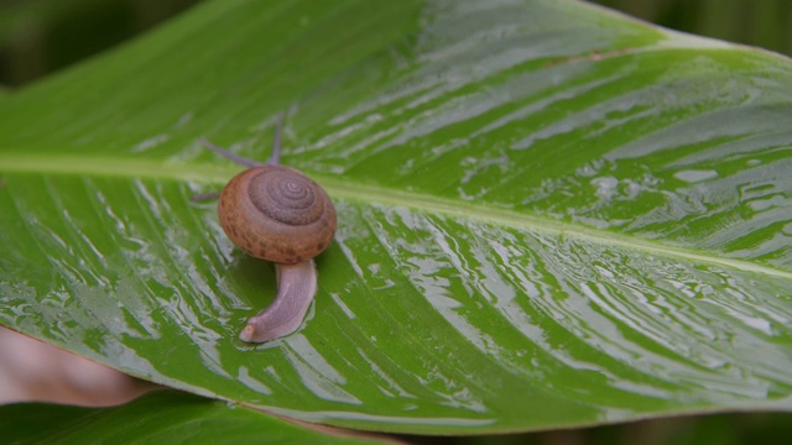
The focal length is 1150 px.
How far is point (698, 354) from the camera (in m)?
0.176
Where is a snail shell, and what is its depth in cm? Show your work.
Location: (277, 214)
Edge pixels: (220, 195), (334, 234)
Size in pixels = √((334 - 220)² + (234 - 195)²) = 120 px
Physical size ≈ 2.1 cm
Distance = focal length × physical size / size in pixels = 1150 × 2.1 / 120 = 20.1 cm
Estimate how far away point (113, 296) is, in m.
0.196
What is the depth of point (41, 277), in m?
0.198
